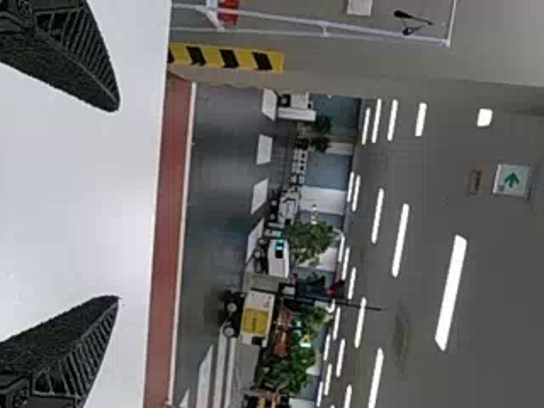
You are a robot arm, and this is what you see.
Question: How far does point (402, 376) lie from the point of view of this shot?
1) 5.4 m 2) 7.6 m
Answer: 1) 5.4 m

Question: Checking: how far is point (164, 356) from my camera right now?
1) 5.9 m 2) 10.9 m 3) 3.2 m
Answer: 3) 3.2 m

Question: From the camera, how far is point (430, 228)?
1) 10.4 m 2) 5.0 m
Answer: 2) 5.0 m

Question: Nearer to camera: point (354, 294), or point (164, 298)?
1) point (354, 294) 2) point (164, 298)
Answer: 2) point (164, 298)

Question: Let me check the distance from point (402, 376) to point (238, 328).
1) 11.6 m 2) 2.5 m 3) 5.4 m
Answer: 2) 2.5 m

Question: I'd like the distance from the camera to point (522, 228).
1) 0.7 m 2) 2.9 m 3) 0.4 m 4) 1.5 m
Answer: 2) 2.9 m

Question: Tell me the distance from the viewpoint to point (238, 328).
1) 9.7 m 2) 5.5 m
Answer: 2) 5.5 m

